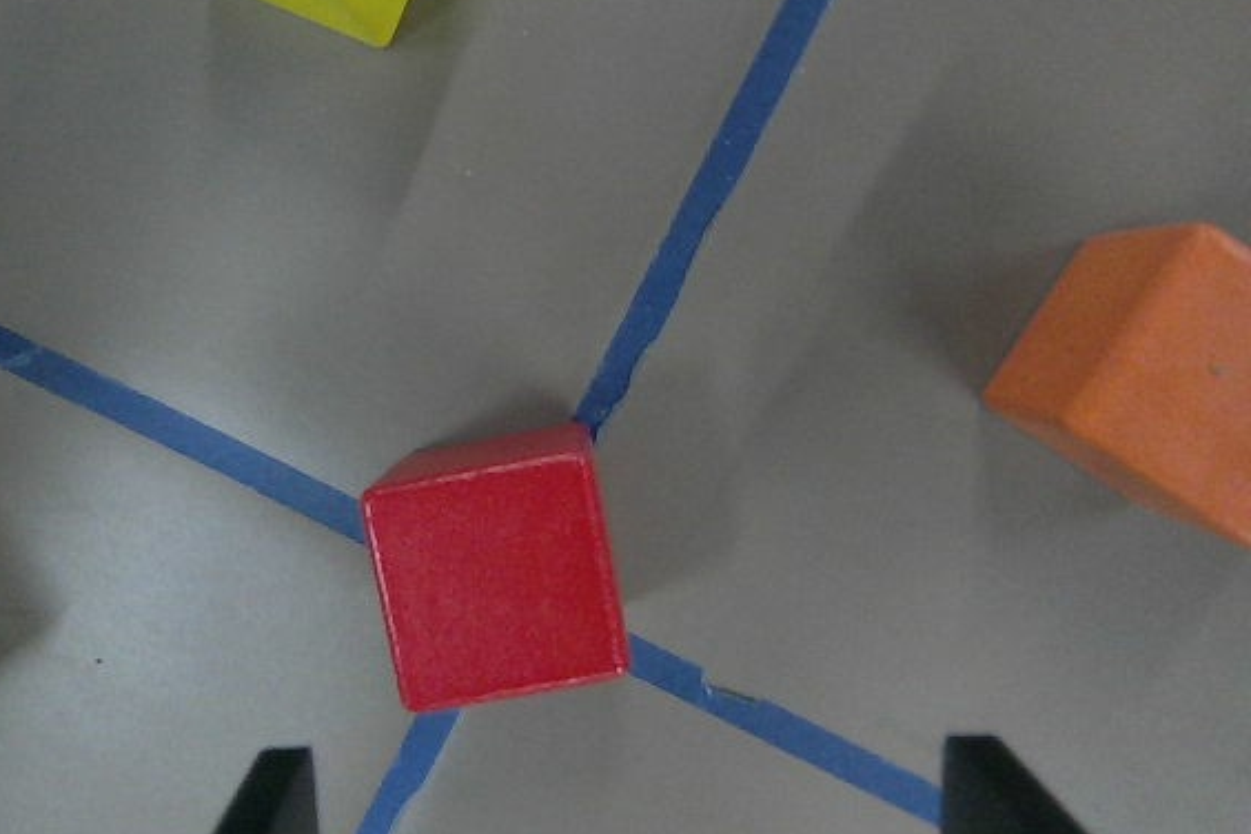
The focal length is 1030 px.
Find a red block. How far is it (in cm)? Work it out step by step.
Position in the image: (489, 546)
Edges: (380, 590), (609, 548)
Apparent size = √((609 - 380)² + (590 - 548)²) = 233 px
True size ≈ 4.8 cm
Depth = focal length · true size / apparent size = 1030 · 4.8 / 233 = 21.2 cm
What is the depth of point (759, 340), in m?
0.26
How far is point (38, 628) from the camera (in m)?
0.27
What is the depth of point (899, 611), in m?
0.26
